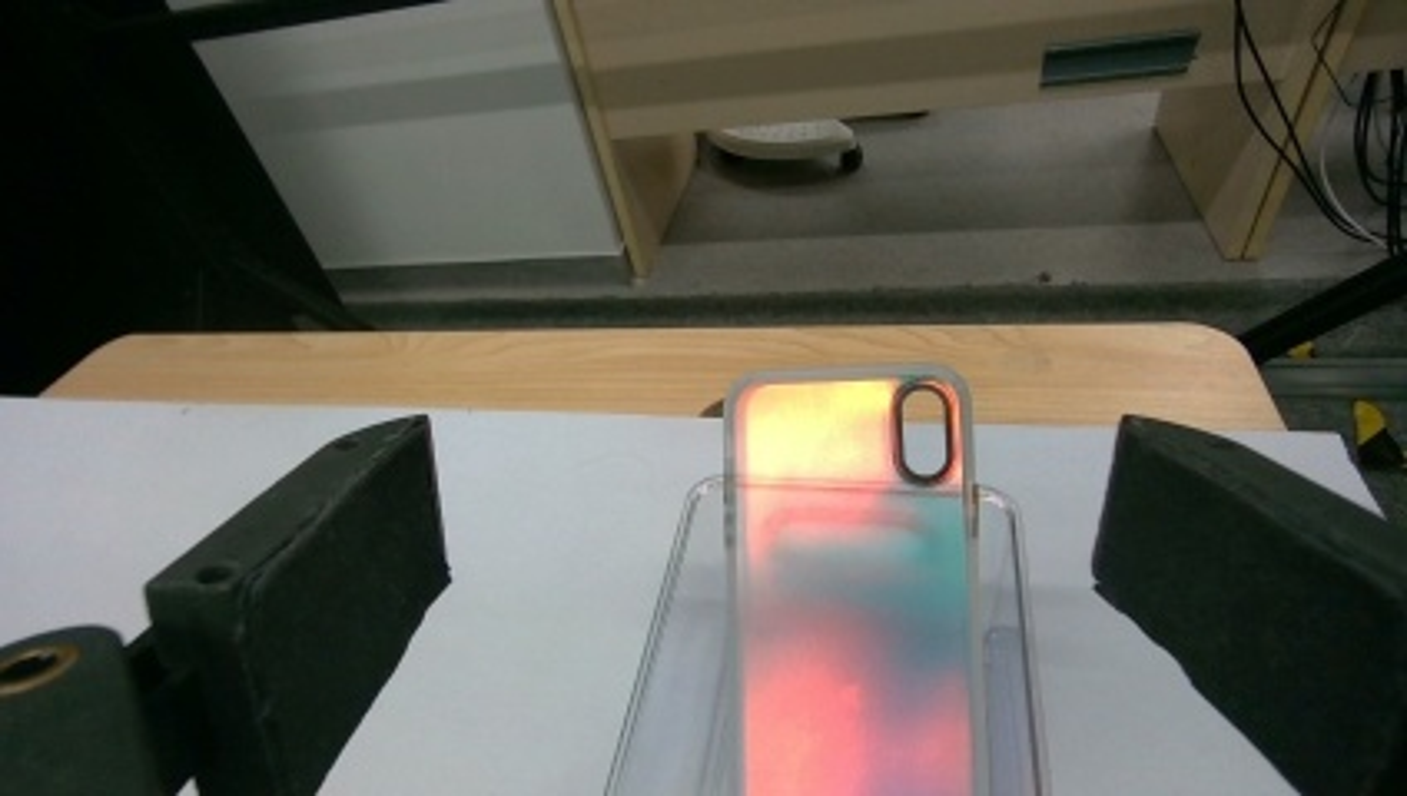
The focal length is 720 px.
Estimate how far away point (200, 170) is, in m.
1.354
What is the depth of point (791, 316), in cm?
143.8
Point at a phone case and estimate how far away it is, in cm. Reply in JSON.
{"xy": [847, 475], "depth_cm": 22.0}
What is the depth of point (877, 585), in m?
0.208
